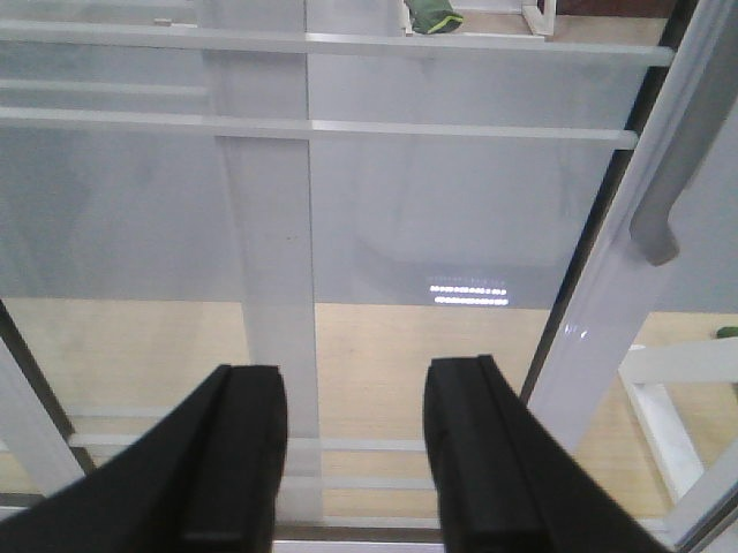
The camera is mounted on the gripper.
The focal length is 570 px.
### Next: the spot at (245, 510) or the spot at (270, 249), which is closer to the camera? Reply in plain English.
Should be the spot at (245, 510).

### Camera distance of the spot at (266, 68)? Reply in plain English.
Somewhere near 403 millimetres.

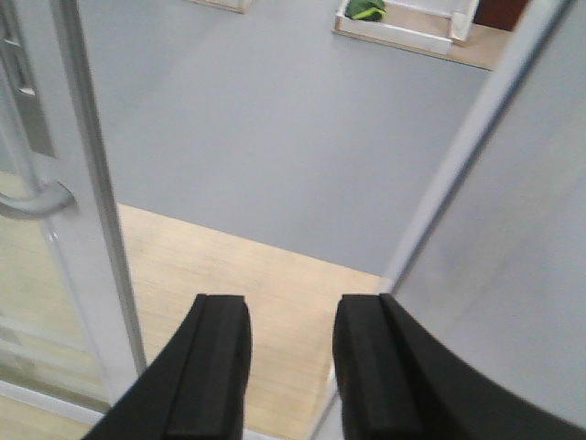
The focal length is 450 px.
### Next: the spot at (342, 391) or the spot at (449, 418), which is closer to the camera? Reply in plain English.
Should be the spot at (449, 418).

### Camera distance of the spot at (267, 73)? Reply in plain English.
Somewhere near 2143 millimetres.

